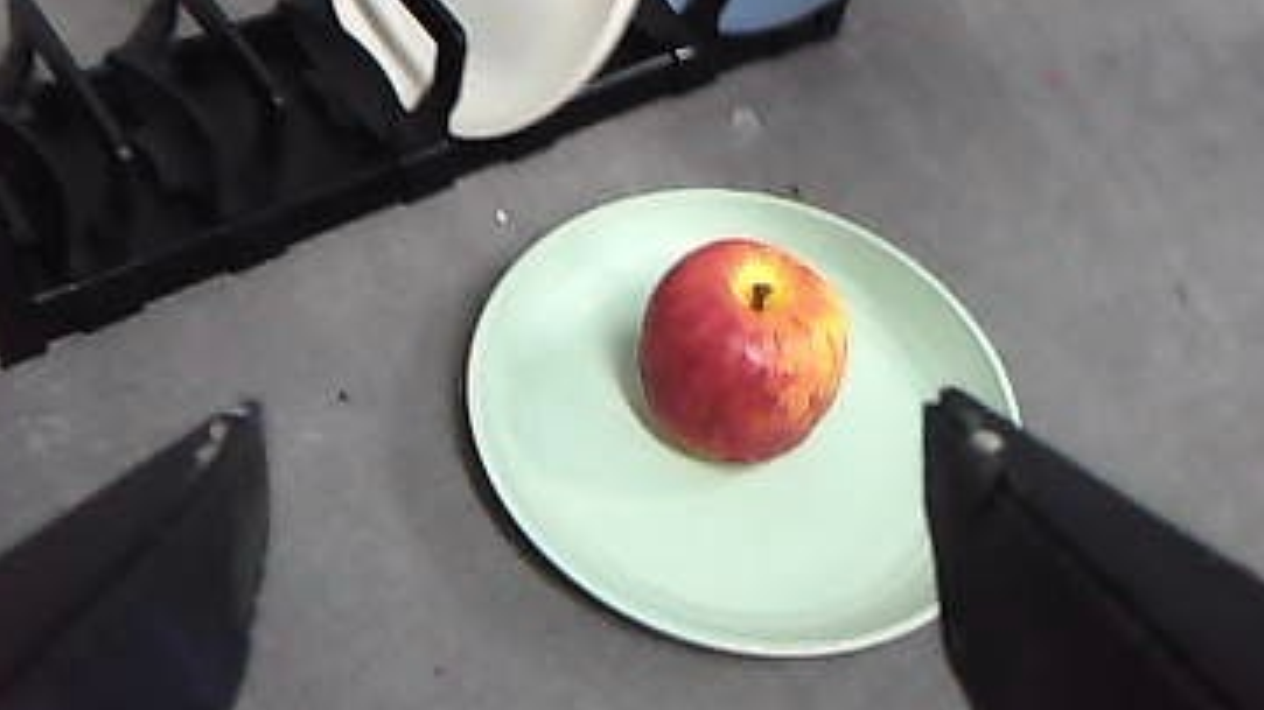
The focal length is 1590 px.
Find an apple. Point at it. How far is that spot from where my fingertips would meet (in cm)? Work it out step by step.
Where the fingertips would meet: at (599, 449), depth ≈ 13.3 cm
Apple: at (740, 344), depth ≈ 54.0 cm
Ahead = object depth − fingertip depth = 54.0 − 13.3 = 40.7 cm
Right of the fingertips ≈ 4.8 cm
Down from the fingertips ≈ 4.7 cm
Total distance = √(ahead² + right² + down²) = √(40.7² + 4.8² + 4.7²) = 41.3 cm
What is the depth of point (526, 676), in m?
0.512
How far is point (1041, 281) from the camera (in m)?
0.662
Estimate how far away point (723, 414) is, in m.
0.544
